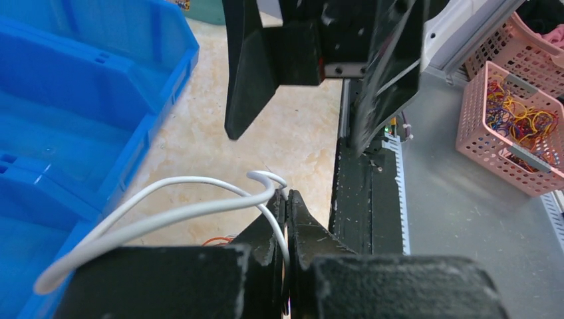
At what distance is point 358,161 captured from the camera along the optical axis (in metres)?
0.511

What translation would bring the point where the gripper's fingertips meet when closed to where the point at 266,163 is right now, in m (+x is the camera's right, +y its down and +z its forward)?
(-0.032, -0.013, 0.303)

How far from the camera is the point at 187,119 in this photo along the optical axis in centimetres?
45.2

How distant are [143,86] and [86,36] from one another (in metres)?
0.227

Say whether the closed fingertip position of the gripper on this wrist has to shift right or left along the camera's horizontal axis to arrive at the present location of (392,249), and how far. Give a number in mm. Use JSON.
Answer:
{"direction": "right", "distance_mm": 158}

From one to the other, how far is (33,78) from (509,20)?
94.9 centimetres

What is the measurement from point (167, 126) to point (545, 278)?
2.231ft

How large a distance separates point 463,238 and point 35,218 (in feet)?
1.974

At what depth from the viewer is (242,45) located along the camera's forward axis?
0.197 metres

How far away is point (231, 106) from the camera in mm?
196

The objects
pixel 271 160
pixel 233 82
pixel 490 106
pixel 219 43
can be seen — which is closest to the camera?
pixel 233 82

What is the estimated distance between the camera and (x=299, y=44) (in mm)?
217

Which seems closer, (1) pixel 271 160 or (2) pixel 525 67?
(1) pixel 271 160

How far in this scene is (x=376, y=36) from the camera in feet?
0.510

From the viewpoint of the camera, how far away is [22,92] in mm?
375

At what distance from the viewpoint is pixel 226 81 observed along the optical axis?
0.524m

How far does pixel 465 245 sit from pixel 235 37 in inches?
19.43

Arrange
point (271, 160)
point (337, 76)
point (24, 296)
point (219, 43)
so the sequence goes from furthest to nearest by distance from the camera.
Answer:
1. point (219, 43)
2. point (271, 160)
3. point (24, 296)
4. point (337, 76)

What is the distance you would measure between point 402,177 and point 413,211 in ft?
0.214

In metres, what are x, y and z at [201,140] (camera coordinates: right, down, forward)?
(-0.130, -0.029, 0.439)

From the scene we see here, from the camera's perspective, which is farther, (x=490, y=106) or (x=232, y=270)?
(x=490, y=106)

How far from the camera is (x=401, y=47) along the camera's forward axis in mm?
176

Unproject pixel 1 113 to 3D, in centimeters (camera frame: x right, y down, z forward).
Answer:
(-36.7, -6.0, 36.7)

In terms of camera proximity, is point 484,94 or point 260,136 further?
point 484,94

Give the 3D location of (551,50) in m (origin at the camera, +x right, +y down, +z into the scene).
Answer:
(0.619, -0.256, 0.666)

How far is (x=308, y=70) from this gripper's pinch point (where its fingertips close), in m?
0.121

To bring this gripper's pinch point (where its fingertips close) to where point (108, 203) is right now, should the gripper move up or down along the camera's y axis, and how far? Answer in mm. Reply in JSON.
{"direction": "down", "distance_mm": 27}
